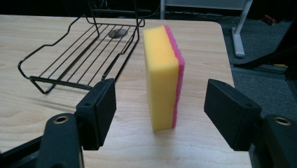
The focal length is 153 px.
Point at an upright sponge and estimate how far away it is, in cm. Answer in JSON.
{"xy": [163, 75], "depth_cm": 12.5}
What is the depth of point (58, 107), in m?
0.237
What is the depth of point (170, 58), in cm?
12.7
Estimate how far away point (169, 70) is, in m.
0.123
